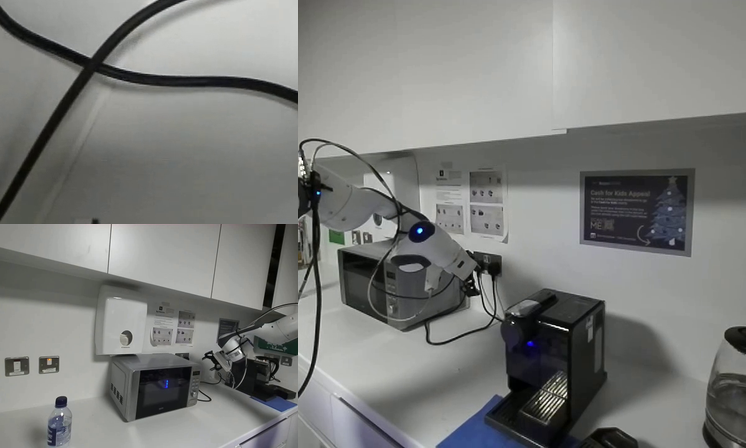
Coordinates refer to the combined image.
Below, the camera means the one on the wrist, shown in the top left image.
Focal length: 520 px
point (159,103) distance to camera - 0.37 m.
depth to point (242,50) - 0.34 m.
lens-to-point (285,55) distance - 0.33 m.
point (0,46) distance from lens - 0.30 m.
